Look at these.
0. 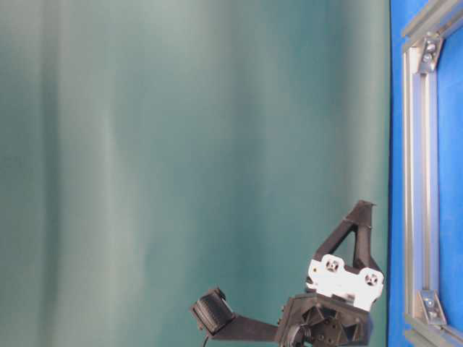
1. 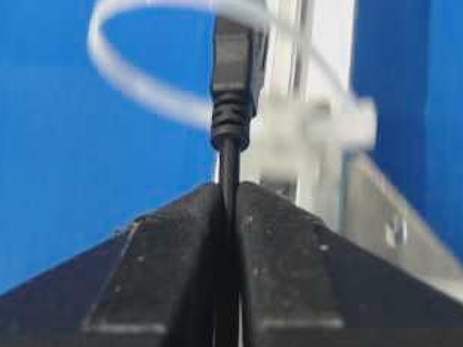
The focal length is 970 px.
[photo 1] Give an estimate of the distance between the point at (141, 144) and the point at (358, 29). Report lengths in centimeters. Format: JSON {"result_cm": 7.0}
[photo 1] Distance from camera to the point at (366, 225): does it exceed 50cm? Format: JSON {"result": false}
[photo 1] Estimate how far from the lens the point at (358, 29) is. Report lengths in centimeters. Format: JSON {"result_cm": 27.2}
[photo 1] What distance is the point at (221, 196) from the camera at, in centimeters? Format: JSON {"result_cm": 15.4}
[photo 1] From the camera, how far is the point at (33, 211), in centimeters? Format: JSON {"result_cm": 24.7}
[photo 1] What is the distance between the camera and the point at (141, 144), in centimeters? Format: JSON {"result_cm": 25.6}
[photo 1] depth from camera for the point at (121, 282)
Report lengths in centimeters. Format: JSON {"result_cm": 9.8}
